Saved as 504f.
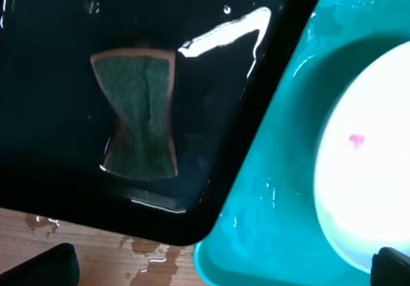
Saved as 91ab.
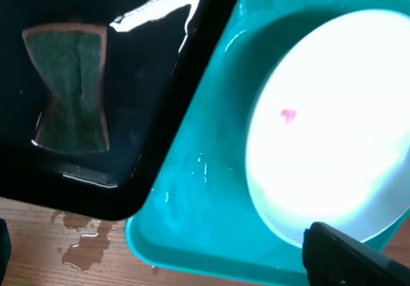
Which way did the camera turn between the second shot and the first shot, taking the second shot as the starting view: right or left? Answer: left
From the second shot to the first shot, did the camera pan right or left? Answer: left
